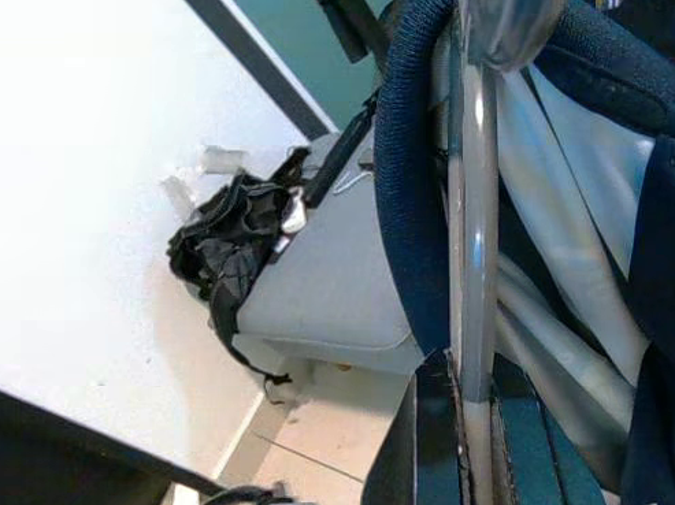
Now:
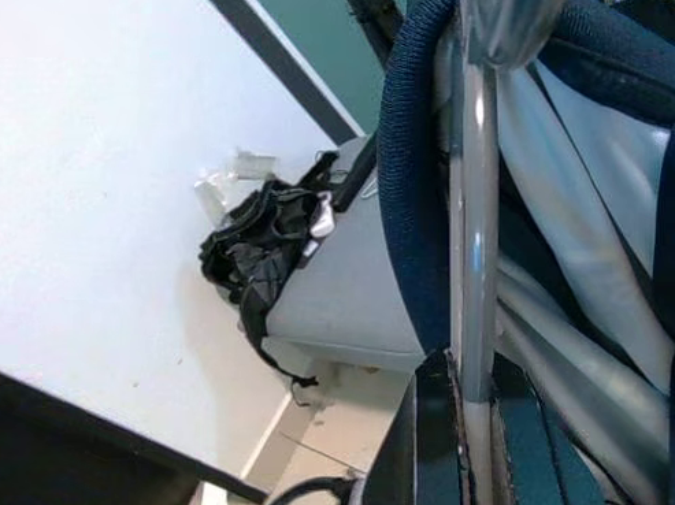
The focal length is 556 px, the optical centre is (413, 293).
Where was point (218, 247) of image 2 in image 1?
[186, 242]
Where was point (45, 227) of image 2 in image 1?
[4, 222]
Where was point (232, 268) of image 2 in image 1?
[201, 265]
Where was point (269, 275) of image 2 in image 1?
[239, 271]
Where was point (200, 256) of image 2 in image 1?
[168, 252]
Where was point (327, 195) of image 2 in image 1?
[299, 190]
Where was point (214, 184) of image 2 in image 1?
[181, 178]
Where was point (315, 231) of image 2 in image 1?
[286, 227]
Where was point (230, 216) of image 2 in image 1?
[199, 211]
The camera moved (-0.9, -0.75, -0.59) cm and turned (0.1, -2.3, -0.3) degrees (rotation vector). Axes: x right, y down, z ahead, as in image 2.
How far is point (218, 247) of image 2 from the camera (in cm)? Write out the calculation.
Same point in image 1: (186, 242)
Lens distortion: small
Without the rotation = (186, 242) rotated by (-0.1, 2.3, 0.3) degrees = (212, 243)
Parallax in x = 212 − 218 = -6 px, too small to triangulate
Estimated depth ≈ 114.6 cm
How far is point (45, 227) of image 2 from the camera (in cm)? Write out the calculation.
Same point in image 1: (4, 222)
Lens distortion: small
Without the rotation = (4, 222) rotated by (-0.1, 2.3, 0.3) degrees = (38, 223)
Parallax in x = 38 − 45 = -7 px, too small to triangulate
Estimated depth ≈ 100.0 cm
